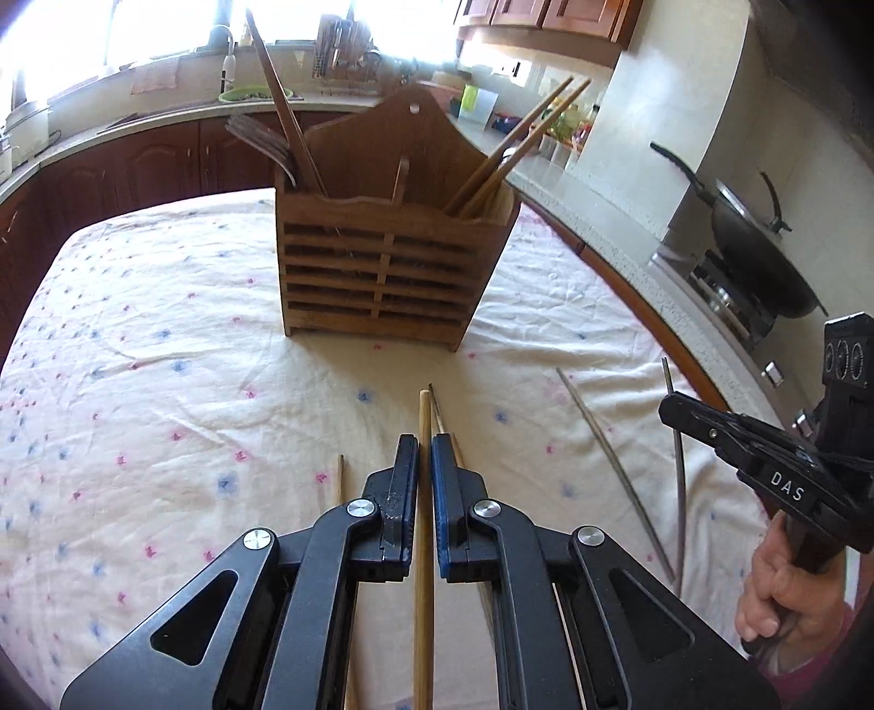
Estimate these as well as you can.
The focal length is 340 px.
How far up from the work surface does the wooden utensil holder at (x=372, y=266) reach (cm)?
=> 11.5
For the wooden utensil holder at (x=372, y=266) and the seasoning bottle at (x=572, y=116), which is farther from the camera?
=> seasoning bottle
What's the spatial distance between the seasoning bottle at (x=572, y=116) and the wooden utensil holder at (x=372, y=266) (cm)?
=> 118.3
